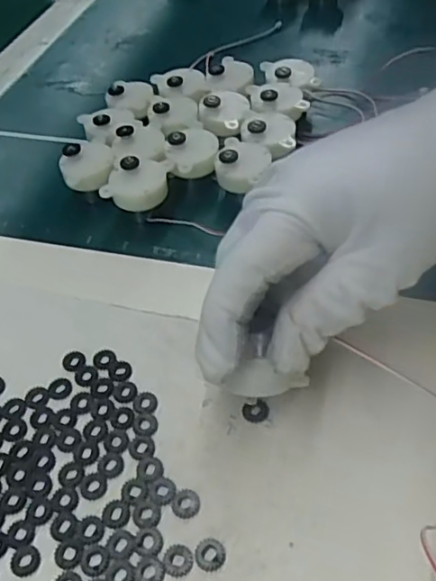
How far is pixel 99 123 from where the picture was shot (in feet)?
1.180

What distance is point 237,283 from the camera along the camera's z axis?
8.77 inches

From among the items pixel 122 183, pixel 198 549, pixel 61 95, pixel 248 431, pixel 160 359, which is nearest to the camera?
pixel 198 549

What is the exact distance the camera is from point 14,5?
680 millimetres

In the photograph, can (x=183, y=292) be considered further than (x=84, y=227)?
No

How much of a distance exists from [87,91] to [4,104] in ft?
0.213

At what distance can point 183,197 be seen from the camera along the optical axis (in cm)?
36.0

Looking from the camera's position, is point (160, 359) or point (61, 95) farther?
point (61, 95)

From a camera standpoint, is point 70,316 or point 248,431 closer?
point 248,431

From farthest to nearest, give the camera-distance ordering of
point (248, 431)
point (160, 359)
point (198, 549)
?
1. point (160, 359)
2. point (248, 431)
3. point (198, 549)

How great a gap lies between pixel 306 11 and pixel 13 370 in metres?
0.402

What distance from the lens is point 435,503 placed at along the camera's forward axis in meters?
0.228

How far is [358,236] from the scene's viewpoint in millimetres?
225

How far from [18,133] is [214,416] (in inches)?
10.36

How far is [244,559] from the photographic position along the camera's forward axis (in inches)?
8.60

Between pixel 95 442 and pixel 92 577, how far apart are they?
5.2 centimetres

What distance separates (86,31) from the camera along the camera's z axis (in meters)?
0.503

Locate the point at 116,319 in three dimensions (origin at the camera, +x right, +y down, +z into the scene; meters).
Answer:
(-0.050, 0.014, 0.295)

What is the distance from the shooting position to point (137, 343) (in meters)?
0.284

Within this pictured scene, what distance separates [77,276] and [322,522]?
0.171 meters

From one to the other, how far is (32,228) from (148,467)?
167 mm

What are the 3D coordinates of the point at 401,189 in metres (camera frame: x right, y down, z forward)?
(0.068, -0.038, 0.223)

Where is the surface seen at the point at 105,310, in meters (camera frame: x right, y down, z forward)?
(-0.057, 0.010, 0.299)
